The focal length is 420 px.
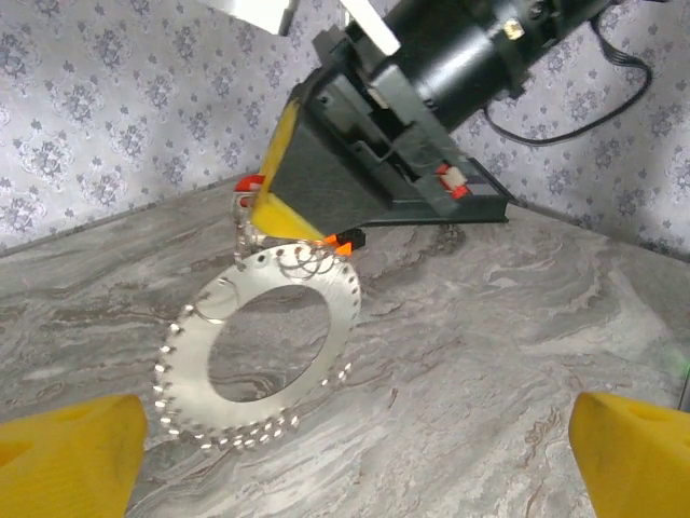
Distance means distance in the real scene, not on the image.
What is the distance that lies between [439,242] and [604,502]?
537 mm

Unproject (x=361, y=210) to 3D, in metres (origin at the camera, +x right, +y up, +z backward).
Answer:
(0.005, 0.022, -0.191)

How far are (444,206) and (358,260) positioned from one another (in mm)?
393

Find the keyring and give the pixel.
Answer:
(185, 362)

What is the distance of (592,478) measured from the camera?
0.086m

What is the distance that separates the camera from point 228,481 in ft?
1.018

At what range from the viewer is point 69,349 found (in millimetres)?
415

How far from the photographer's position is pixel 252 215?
0.662 ft

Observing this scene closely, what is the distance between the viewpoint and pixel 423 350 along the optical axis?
0.429 meters

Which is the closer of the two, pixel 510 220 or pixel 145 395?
pixel 145 395

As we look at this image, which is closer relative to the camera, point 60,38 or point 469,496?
point 469,496

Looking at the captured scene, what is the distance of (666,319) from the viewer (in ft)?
1.568

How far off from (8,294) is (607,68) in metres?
0.862

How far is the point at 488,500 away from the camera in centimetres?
30.4

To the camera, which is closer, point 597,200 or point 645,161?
point 645,161

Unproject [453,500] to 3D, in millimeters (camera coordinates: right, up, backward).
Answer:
(75, -174, -304)

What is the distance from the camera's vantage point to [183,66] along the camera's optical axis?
669mm

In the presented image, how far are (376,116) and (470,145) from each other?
28.10 inches
